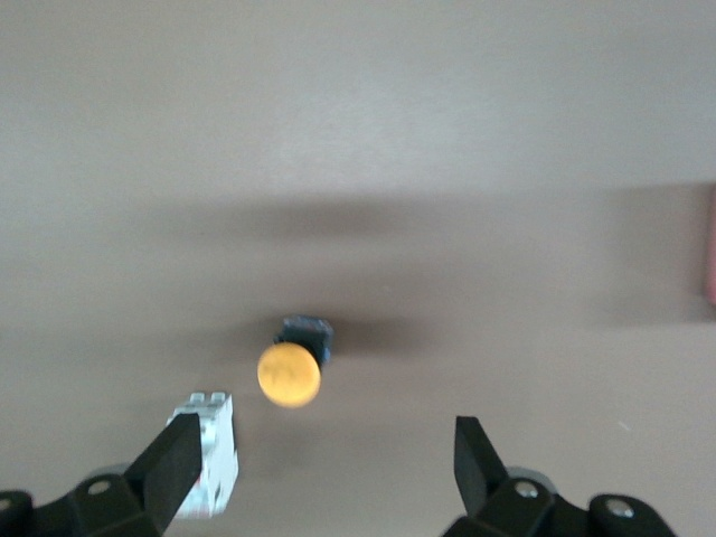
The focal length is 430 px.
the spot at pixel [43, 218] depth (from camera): 326 millimeters
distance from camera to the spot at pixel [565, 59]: 307 millimeters
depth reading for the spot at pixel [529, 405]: 356 millimeters
